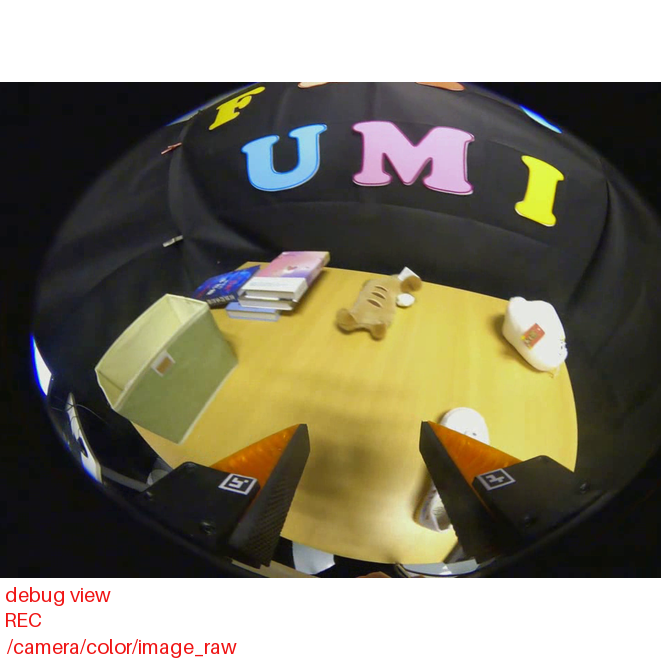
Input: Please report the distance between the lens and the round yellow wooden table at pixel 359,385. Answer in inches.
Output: 15.1 inches
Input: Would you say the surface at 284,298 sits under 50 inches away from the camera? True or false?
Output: True
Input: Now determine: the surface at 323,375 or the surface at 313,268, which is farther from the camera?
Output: The surface at 313,268
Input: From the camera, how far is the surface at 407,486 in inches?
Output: 9.0 inches
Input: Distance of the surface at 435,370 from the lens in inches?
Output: 15.1 inches
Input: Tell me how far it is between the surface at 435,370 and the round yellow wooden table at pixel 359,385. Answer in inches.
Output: 5.8 inches
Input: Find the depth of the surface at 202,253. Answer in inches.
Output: 37.6 inches
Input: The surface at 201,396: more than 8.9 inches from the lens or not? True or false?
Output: True
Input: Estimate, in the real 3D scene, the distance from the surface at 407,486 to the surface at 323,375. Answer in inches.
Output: 10.4 inches
